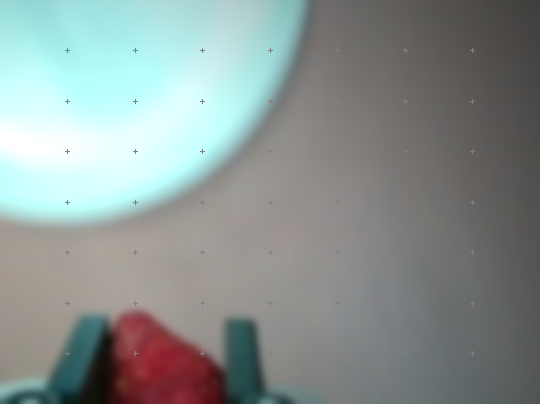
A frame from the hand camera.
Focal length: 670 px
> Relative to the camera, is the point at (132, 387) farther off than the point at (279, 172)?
no
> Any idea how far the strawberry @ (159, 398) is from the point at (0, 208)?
It comes to 154 mm.
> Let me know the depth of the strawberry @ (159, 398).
It's 144 mm away.
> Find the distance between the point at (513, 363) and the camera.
Depth: 312 mm.
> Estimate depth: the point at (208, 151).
265 mm.
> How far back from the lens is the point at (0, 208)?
It's 266 mm away.
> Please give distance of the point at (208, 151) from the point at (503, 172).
I get 126 mm.
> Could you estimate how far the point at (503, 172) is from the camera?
293 mm or so.
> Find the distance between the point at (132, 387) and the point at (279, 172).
I get 155 mm.
